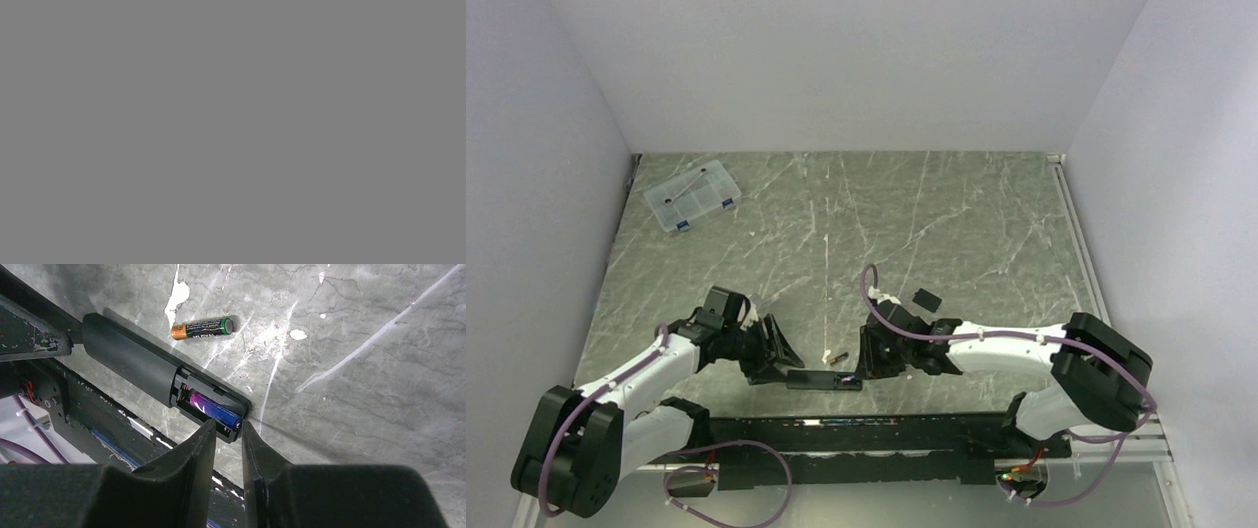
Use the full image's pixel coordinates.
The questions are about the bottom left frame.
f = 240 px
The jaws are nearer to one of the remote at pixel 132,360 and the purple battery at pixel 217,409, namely the purple battery.
